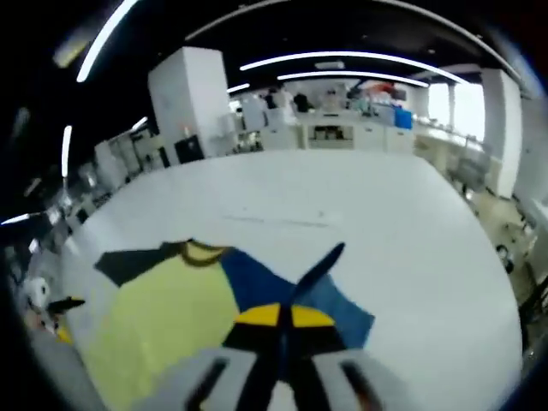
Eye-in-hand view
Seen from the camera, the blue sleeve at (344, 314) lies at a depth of two hundred one millimetres.
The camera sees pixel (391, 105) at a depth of three thousand five hundred twenty-three millimetres.
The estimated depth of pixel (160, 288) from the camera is two hundred eighty-four millimetres.
